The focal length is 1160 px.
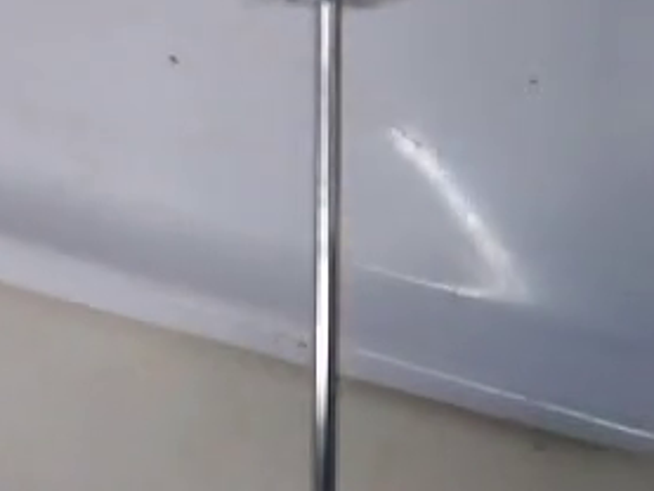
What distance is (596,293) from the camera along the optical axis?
0.683 feet

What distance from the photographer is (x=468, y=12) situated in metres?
0.21

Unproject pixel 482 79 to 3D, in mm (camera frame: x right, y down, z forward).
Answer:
(28, -30, 210)

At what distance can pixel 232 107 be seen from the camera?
0.20 m

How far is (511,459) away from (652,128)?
2.63 inches

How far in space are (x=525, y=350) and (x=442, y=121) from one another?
0.04 m

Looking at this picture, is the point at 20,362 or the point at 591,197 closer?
the point at 20,362

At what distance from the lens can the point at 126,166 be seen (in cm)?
19.0

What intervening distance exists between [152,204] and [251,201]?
0.02m

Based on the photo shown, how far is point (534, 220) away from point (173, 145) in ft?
0.21

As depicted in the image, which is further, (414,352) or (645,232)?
(645,232)

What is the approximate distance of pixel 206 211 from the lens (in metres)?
0.19

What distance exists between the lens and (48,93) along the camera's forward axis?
18.9 cm

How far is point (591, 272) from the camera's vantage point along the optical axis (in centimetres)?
20.9

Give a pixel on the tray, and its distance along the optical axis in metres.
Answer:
(34, 79), 0.189 metres

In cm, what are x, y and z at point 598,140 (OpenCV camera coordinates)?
(4.9, -1.9, 21.4)

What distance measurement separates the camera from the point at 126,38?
19.4 centimetres

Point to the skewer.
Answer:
[324,272]

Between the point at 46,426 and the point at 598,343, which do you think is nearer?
the point at 46,426
